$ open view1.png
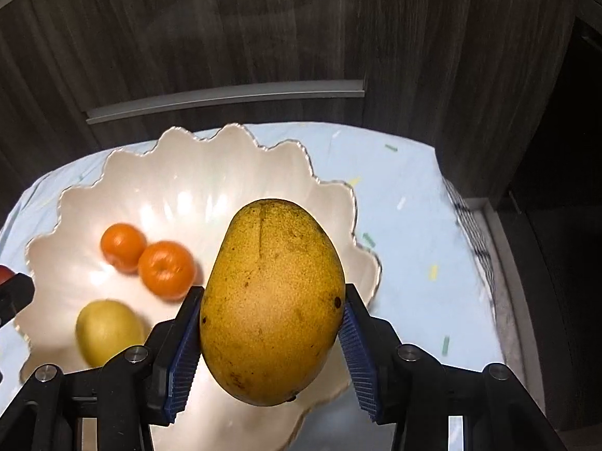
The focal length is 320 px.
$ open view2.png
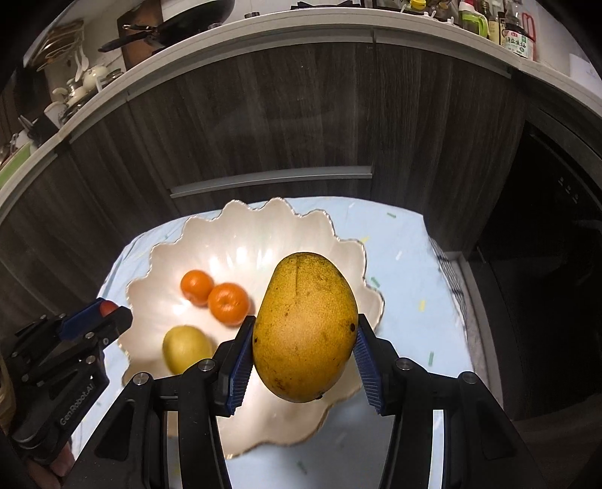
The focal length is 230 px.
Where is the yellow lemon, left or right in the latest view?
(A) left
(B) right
(A) left
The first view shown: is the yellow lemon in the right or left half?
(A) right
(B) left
(B) left
